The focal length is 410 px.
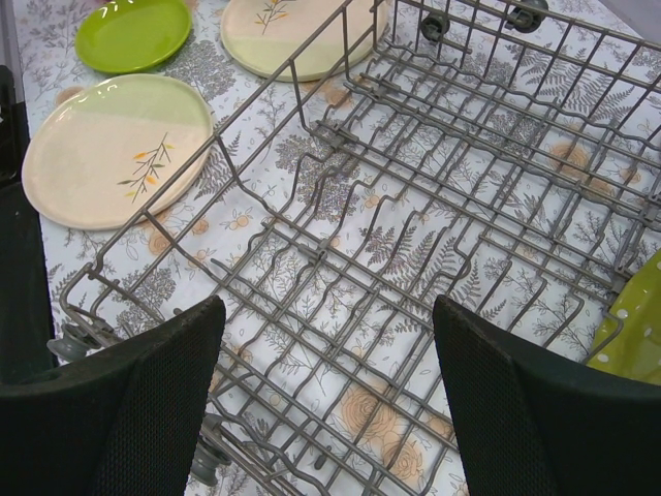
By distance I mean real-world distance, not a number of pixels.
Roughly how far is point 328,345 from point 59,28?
57.4 cm

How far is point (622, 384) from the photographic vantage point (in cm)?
6.9

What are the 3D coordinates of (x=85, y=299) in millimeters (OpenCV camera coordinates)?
(-232, 44, 380)

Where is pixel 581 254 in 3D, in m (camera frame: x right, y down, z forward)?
(0.220, 0.002, 0.352)

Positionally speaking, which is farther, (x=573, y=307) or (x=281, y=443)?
(x=573, y=307)

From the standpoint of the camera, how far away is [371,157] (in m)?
0.422

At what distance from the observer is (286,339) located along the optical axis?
13.73 inches

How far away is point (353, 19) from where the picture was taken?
0.505 meters

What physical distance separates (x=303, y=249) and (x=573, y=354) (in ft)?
0.795

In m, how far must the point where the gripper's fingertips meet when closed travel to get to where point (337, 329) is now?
0.206

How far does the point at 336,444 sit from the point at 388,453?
4.0 centimetres

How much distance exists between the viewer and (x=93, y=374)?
0.250 ft

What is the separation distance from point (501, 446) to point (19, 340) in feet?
1.407

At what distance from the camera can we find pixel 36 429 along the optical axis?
0.055 meters

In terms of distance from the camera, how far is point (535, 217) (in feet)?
1.241

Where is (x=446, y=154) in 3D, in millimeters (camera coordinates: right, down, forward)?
(119, -101, 416)

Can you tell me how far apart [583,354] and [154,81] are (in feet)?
1.731

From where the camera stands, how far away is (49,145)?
453 mm

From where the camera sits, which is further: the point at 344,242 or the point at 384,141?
the point at 384,141

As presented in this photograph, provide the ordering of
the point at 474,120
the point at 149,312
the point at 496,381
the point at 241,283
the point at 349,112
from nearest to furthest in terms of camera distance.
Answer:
the point at 496,381 → the point at 149,312 → the point at 241,283 → the point at 474,120 → the point at 349,112

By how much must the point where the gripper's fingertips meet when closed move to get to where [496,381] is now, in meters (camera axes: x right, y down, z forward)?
(0.038, 0.010, -0.059)

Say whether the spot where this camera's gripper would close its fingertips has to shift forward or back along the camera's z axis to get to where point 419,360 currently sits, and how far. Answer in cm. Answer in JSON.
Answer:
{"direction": "forward", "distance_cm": 17.6}

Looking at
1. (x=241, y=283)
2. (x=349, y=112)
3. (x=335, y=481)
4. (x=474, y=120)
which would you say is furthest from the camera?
(x=349, y=112)

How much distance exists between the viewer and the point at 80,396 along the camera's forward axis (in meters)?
0.065

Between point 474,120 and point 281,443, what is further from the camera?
point 474,120

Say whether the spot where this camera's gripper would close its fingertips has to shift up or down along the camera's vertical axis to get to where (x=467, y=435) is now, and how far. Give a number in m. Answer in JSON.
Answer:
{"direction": "down", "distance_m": 0.031}

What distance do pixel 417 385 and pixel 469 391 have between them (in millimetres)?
230
